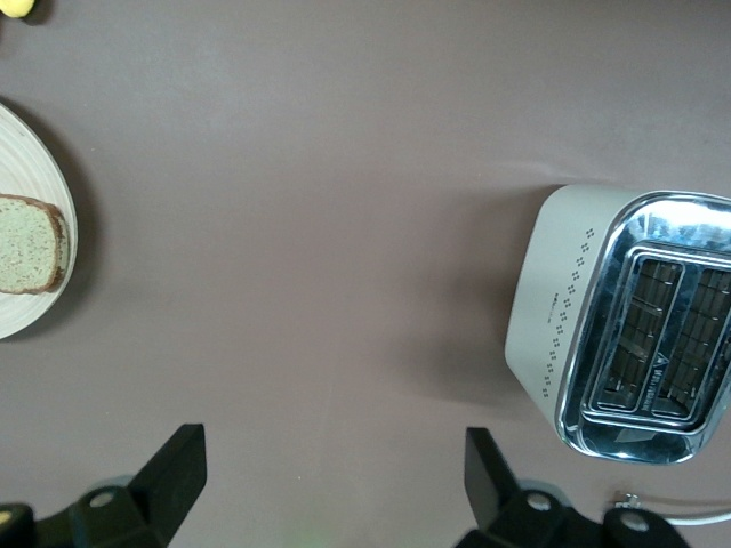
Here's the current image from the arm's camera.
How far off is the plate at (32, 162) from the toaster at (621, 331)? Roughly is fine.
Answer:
25 inches
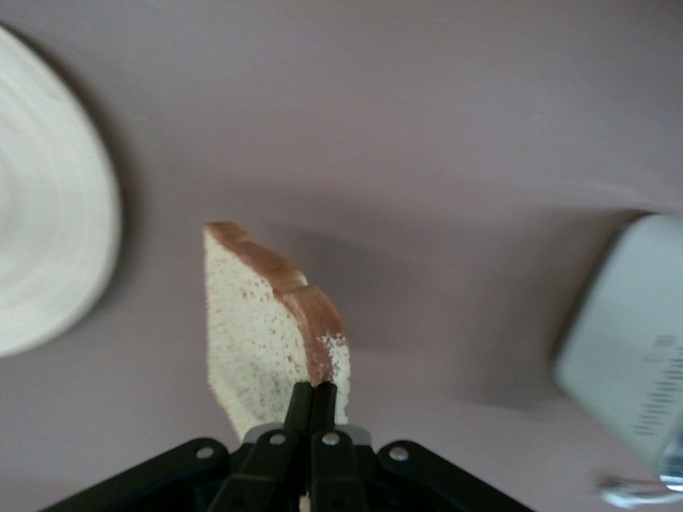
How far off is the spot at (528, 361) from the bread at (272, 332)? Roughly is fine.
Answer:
18 inches
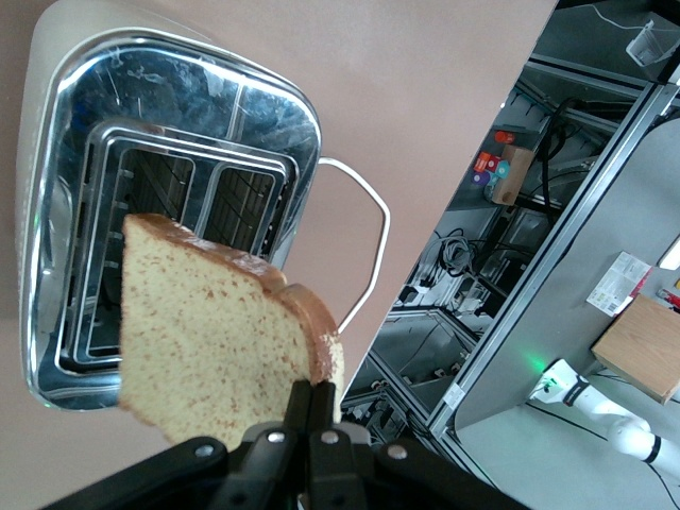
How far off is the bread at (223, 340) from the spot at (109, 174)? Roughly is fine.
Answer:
4 inches
